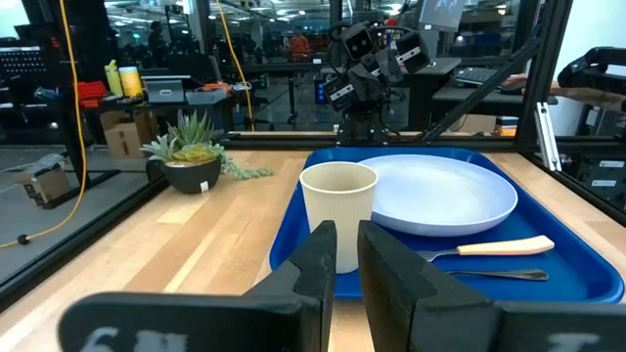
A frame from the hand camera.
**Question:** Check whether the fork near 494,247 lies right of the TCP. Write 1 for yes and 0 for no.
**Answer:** 1

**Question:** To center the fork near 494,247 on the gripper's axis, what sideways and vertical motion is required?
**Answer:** right by 19.7 centimetres; down by 14.4 centimetres

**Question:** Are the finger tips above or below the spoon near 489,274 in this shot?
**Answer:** above

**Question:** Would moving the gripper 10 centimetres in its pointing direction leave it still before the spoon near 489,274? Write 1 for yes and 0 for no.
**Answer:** 1

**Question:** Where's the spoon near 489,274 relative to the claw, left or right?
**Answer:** right

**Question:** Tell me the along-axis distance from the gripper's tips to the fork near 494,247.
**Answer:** 22.1 centimetres

